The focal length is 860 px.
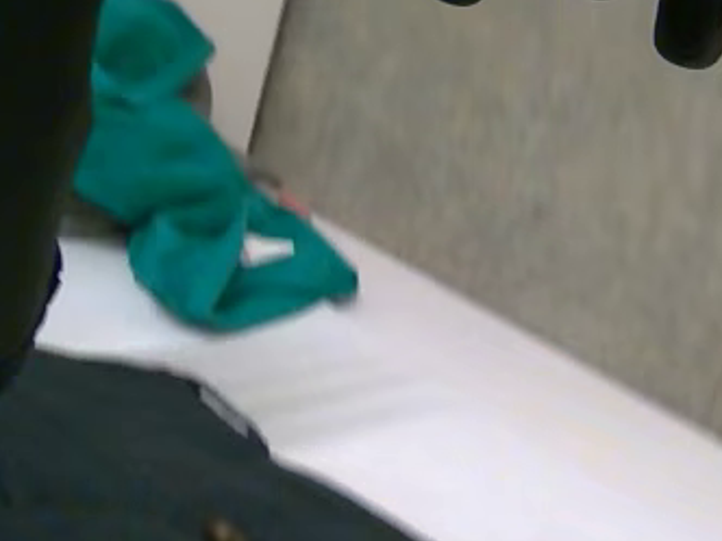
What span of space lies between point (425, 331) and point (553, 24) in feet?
0.92

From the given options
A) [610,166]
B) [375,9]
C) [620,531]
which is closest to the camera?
[620,531]

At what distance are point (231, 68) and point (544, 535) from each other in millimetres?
620

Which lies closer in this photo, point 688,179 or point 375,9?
point 688,179

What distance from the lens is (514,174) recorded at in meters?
0.74

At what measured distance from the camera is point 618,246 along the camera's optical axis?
681 millimetres

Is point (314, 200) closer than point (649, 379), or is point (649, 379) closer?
point (649, 379)

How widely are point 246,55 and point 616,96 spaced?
39.8 cm

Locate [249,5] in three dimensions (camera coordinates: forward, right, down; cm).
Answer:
(87.6, -11.0, -26.5)

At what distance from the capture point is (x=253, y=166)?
95.8 cm

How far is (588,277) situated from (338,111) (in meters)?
0.33

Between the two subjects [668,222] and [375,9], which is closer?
[668,222]

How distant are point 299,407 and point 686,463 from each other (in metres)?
0.27

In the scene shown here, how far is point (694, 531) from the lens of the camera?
0.47 meters

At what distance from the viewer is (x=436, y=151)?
80.1cm

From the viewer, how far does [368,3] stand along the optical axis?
849mm

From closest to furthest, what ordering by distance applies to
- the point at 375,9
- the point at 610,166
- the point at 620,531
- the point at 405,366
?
the point at 620,531, the point at 405,366, the point at 610,166, the point at 375,9

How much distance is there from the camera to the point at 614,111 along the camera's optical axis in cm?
68.0

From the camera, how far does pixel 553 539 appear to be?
16.60 inches

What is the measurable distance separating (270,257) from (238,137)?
1.134 feet

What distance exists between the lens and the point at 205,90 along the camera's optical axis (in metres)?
0.80

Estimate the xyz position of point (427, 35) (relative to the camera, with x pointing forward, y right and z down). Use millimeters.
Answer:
(803, 63, -218)

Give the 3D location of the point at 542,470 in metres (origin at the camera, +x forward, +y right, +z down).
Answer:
(0.493, 0.107, 0.118)
